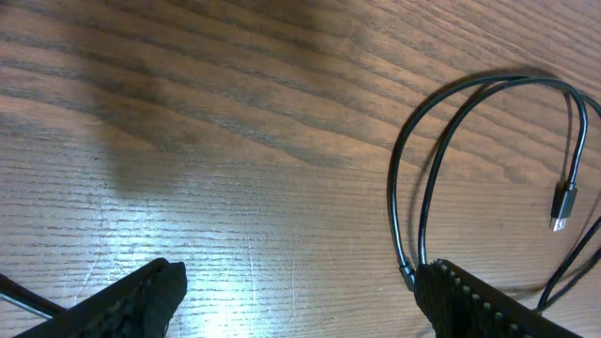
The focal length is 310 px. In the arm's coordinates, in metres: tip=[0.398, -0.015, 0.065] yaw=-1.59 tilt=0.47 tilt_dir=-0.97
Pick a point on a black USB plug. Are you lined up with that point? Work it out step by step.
Black USB plug: pixel (566, 192)
Where the gripper would land: (247, 207)
Gap right in the picture ≈ 0.269 m
Gap up in the picture ≈ -0.015 m (measured parallel to the ground, though from here the point appears above the landing spot)
Picture right, in the arm's axes = (cos(yaw), sin(yaw)) = (cos(-1.59), sin(-1.59)) = (-0.019, -1.000)
Picture up, in the arm's axes = (-sin(yaw), cos(yaw)) = (1.000, -0.019)
Move = gap right × picture right + gap up × picture up = 0.269 × (-0.019, -1.000) + (-0.015) × (1.000, -0.019) = (-0.020, -0.269) m
Target = tip + move = (0.398, -0.015) + (-0.020, -0.269) = (0.378, -0.284) m
Distance to move = √((-0.020)² + (-0.269)²) = 0.270 m
Lined up (within 0.02 m)? 0.270 ≥ 0.02, so no
